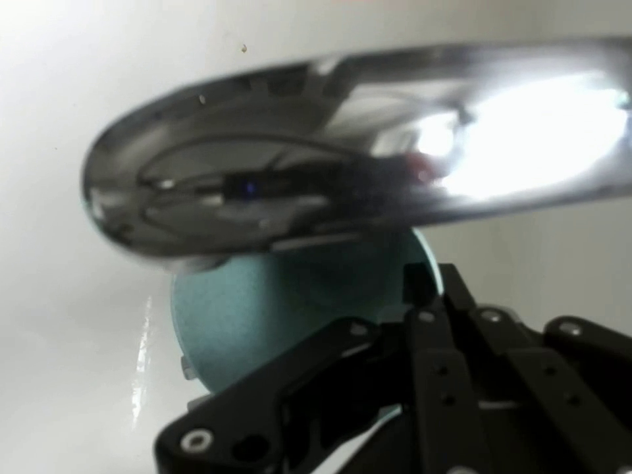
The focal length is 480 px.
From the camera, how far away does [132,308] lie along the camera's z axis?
41.6 centimetres

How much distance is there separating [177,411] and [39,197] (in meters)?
0.213

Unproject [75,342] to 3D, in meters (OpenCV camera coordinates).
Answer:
(-0.196, 0.086, 0.408)

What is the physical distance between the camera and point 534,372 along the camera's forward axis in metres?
0.094

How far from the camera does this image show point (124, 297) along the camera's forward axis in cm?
41.5

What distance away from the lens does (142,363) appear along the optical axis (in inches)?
16.32

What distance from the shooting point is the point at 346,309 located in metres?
0.218

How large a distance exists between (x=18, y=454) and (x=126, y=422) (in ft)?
0.272

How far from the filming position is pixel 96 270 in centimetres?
41.4

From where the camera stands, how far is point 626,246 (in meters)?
0.365

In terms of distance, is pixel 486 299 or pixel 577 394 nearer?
pixel 577 394

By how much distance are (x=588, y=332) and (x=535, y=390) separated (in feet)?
0.117

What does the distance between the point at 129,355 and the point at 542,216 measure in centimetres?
36.1

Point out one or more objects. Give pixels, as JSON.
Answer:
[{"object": "faucet", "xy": [421, 141]}]

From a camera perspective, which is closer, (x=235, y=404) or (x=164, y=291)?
(x=235, y=404)

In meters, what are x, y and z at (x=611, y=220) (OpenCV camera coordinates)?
(0.235, -0.013, 0.370)

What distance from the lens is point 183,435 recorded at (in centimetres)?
8.7

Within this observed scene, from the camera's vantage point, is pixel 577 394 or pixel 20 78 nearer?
pixel 577 394
